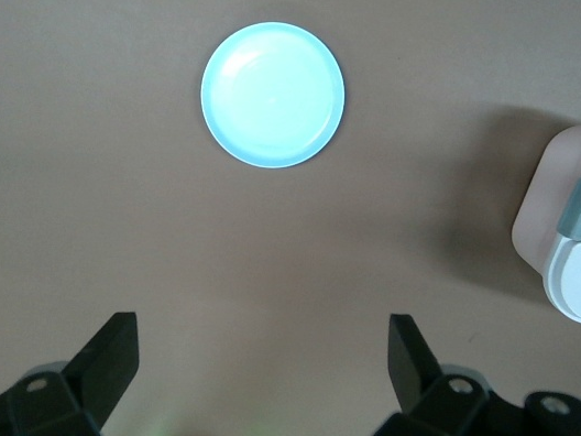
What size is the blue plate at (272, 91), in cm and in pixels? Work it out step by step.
Real span ≈ 18.5 cm
Opposite edges: (272, 23), (272, 167)
Apparent span = 167 − 23 = 144 px
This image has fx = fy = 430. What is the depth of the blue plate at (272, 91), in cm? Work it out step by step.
Distance from the camera = focal length × real span ÷ apparent span = 430 × 18.5 ÷ 144 = 55.2 cm
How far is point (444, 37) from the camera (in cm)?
55.0
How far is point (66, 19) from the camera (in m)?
0.554
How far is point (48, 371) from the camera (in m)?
0.113
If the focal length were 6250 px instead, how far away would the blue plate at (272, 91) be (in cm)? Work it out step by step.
Distance from the camera = focal length × real span ÷ apparent span = 6250 × 18.5 ÷ 144 = 803.0 cm
